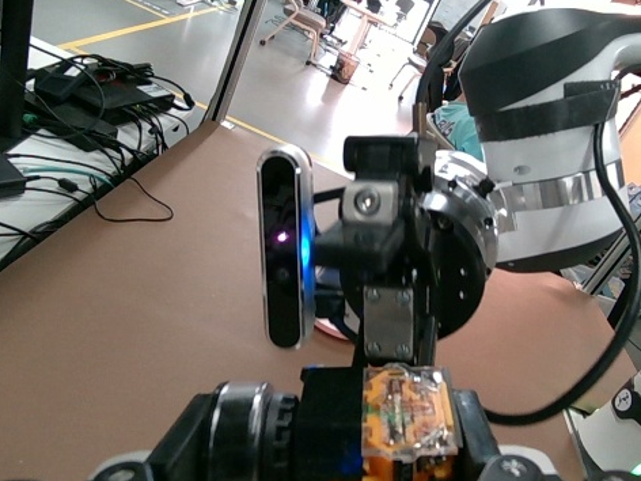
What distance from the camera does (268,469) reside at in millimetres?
137

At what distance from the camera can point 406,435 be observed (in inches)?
5.14

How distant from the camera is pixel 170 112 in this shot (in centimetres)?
142.7

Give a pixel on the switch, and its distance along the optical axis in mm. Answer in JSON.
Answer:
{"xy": [406, 416], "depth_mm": 137}

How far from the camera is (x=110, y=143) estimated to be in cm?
114.1

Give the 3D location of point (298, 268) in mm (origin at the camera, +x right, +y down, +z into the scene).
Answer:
(-9, 11, 217)

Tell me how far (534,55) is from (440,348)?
2.529ft

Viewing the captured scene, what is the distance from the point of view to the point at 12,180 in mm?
914

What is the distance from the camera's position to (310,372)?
154 mm

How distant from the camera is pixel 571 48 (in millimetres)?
332

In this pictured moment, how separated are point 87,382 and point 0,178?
432 millimetres

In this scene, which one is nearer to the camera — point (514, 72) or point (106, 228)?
point (514, 72)

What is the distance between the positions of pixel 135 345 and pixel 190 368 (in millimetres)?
81

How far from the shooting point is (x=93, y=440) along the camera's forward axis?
0.618 m

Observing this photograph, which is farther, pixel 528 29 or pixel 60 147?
pixel 60 147

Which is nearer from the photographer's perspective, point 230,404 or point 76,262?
point 230,404

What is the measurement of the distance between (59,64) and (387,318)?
1238mm

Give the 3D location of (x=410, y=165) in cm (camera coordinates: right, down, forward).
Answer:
(3.8, -3.2, 21.9)
